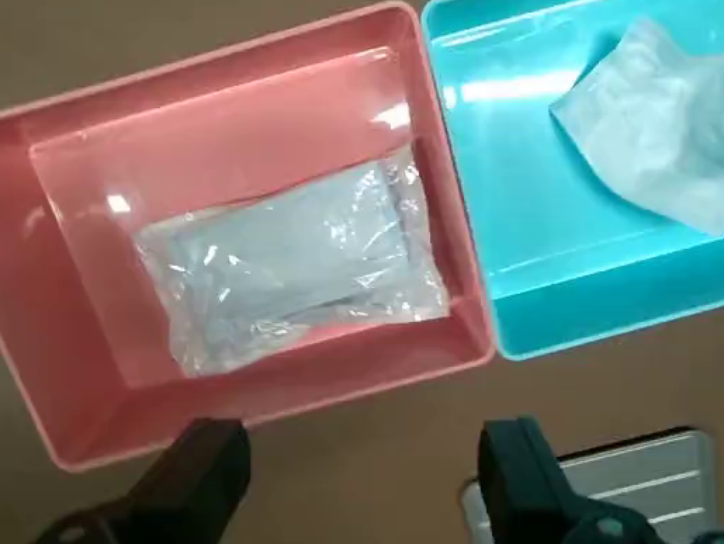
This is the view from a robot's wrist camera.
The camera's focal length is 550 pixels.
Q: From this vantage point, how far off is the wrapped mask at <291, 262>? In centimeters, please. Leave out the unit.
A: 42.9
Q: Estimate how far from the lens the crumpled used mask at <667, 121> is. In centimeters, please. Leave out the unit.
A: 39.7
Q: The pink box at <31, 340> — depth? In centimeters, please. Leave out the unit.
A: 40.1
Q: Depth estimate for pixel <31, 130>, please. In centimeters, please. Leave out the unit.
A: 38.5
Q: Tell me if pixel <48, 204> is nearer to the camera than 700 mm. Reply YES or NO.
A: YES
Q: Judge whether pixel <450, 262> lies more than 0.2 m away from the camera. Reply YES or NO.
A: YES
